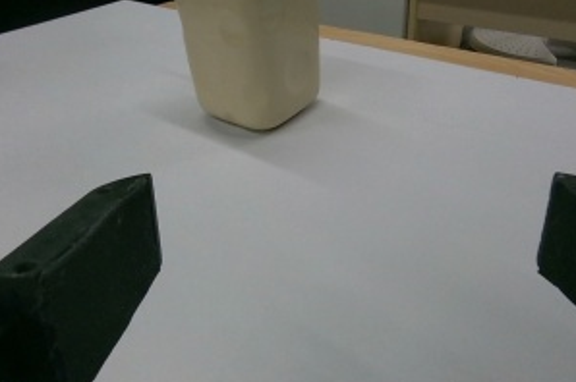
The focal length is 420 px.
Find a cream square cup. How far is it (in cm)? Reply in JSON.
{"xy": [248, 20], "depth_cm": 25.7}
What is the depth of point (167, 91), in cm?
38.4
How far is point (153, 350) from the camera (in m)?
0.174
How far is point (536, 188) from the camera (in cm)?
25.0
